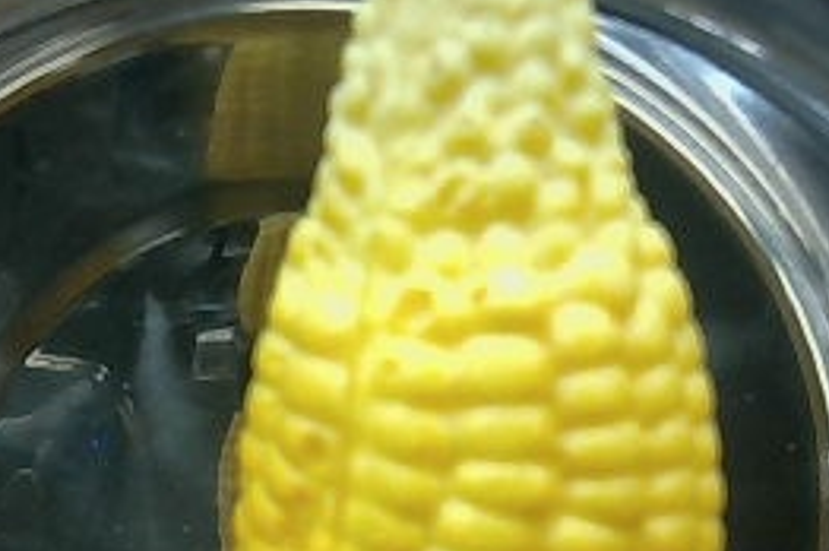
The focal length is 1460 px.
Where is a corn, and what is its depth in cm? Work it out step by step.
Location: (479, 508)
Opposite edges: (235, 490), (723, 490)
Apparent span = 723 − 235 = 488 px
Physical span ≈ 4.0 cm
Depth = focal length × physical span ÷ apparent span = 1460 × 4.0 ÷ 488 = 12.0 cm
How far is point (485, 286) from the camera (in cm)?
11.0
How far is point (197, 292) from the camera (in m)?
0.269
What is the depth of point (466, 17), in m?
0.113
